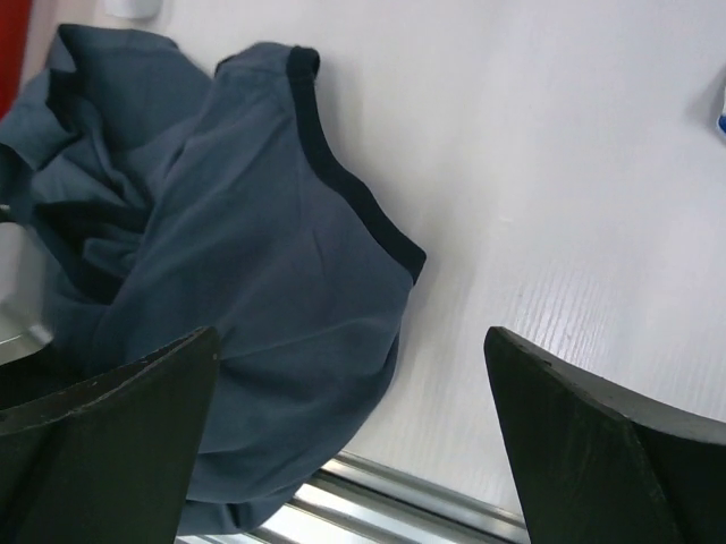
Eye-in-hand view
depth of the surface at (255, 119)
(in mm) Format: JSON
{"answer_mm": 261}
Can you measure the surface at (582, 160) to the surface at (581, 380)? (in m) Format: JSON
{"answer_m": 0.218}
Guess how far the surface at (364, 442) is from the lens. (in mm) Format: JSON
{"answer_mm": 292}
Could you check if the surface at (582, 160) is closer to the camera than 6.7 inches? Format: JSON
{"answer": false}
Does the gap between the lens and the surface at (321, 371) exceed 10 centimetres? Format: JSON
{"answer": true}
